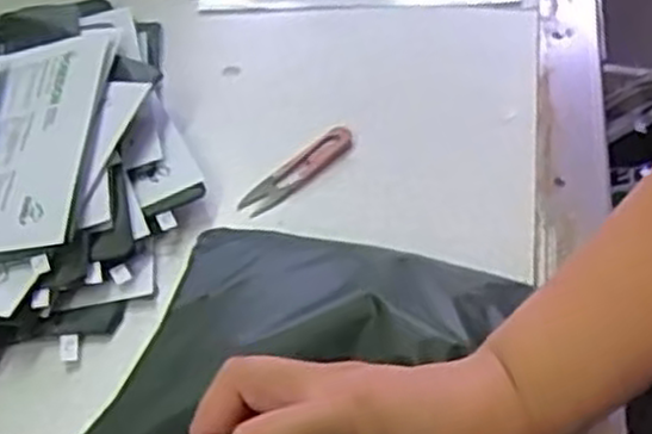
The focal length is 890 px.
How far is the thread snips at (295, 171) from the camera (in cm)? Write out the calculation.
Opposite edges: (241, 212), (350, 129)
Actual span ≈ 9.8 cm
Span in pixels = sqrt((350 - 241)^2 + (212 - 129)^2) = 137 px
Distance = focal length * actual span / span in pixels = 890 * 9.8 / 137 = 63.7 cm
